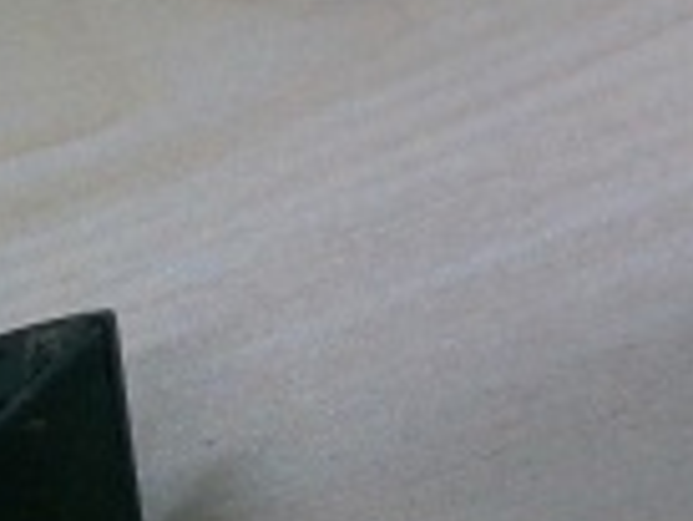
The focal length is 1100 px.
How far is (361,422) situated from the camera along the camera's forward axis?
0.346 feet

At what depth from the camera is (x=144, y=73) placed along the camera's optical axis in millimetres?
131

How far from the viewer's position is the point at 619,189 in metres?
0.112

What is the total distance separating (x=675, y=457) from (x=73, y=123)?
7.5 cm

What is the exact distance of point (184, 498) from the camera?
0.105 m

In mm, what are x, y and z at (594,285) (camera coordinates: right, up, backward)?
(25, -2, -107)

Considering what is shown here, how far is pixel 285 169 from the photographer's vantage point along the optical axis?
0.121 meters

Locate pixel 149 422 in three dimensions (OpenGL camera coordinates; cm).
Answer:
(-1.8, -1.6, -11.0)

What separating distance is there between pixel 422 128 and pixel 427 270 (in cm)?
1.7

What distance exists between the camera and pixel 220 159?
0.403 feet

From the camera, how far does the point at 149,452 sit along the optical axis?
4.28 inches

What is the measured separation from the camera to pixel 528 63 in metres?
0.122

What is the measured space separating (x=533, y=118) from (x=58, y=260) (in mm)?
51

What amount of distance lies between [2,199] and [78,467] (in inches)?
2.00

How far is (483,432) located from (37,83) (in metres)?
0.066

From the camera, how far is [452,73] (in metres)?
0.123

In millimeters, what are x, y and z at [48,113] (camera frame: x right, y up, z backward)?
(-32, 16, -130)

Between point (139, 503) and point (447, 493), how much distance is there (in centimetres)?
2.7
